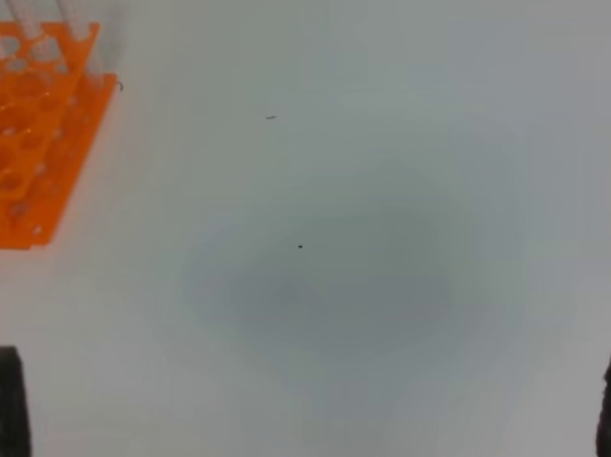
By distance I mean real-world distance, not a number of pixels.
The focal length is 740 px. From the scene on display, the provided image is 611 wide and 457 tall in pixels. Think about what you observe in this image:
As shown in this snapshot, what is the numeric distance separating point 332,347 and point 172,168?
18.6cm

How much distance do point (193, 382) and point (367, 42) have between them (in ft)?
1.099

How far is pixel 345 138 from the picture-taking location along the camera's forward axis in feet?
1.780

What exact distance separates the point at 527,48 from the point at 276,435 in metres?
0.382

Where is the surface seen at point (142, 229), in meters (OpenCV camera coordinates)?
(-0.108, 0.000, 0.493)

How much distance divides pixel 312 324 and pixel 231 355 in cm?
5.0

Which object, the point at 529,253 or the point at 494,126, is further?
the point at 494,126

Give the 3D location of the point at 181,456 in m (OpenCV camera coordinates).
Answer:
(-0.064, 0.118, 0.389)

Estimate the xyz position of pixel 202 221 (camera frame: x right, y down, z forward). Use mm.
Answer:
(-69, -5, 495)

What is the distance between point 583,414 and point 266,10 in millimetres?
427

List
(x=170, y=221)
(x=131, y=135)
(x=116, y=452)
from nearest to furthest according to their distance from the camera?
1. (x=116, y=452)
2. (x=170, y=221)
3. (x=131, y=135)

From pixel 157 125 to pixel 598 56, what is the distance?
348mm

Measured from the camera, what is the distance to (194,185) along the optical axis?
51.7cm

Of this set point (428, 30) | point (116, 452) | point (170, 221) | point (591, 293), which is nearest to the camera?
point (116, 452)

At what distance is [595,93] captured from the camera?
56.5cm

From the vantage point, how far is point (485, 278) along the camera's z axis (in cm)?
45.6

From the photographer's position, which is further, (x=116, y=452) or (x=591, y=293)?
(x=591, y=293)

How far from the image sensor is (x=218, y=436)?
0.395m

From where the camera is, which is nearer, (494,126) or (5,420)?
(5,420)

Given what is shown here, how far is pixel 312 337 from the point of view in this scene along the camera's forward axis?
43.3 centimetres

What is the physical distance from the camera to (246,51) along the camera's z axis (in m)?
0.619

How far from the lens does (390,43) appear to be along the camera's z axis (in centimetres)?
61.7

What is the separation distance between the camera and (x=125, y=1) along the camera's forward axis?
67.4 centimetres
